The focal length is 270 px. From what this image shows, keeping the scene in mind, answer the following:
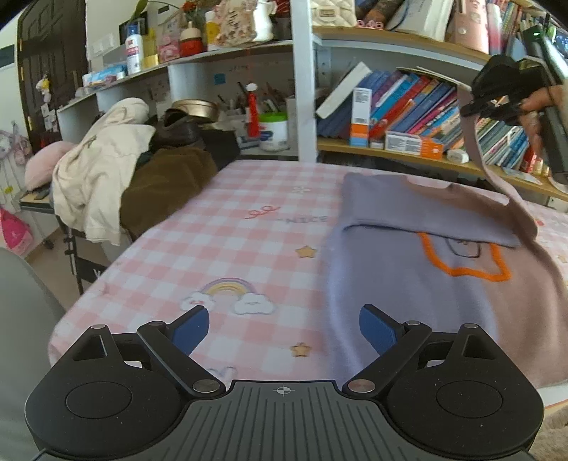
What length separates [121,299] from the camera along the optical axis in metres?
0.27

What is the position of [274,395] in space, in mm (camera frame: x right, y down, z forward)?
(-2, 36, 57)

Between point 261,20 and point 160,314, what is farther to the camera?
point 261,20

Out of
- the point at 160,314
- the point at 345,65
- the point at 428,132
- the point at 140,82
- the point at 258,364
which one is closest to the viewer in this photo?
the point at 258,364

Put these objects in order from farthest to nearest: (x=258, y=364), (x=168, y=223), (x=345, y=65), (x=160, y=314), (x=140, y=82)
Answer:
(x=140, y=82), (x=345, y=65), (x=168, y=223), (x=160, y=314), (x=258, y=364)

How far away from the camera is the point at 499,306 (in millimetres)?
223

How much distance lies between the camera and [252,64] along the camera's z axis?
748 mm

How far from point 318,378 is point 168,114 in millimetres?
634

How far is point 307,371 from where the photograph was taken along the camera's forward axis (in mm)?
204

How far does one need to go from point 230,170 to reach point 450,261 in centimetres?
49.0

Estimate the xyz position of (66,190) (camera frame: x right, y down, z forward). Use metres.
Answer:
(-0.508, -0.126, 0.452)

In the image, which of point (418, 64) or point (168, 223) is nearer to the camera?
point (168, 223)

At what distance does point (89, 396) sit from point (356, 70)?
2.043 ft

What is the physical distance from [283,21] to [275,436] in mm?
742

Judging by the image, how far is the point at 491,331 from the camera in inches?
7.88

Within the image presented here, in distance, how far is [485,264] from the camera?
28.1cm

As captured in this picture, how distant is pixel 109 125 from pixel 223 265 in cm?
54.3

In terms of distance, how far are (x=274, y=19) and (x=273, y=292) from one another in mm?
611

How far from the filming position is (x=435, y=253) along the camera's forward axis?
305 mm

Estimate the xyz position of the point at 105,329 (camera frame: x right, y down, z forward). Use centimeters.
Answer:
(-6.7, 3.2, 7.9)

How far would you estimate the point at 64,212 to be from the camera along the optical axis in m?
0.47

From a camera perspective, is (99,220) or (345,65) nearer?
(99,220)

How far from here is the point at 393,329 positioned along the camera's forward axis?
0.10 metres
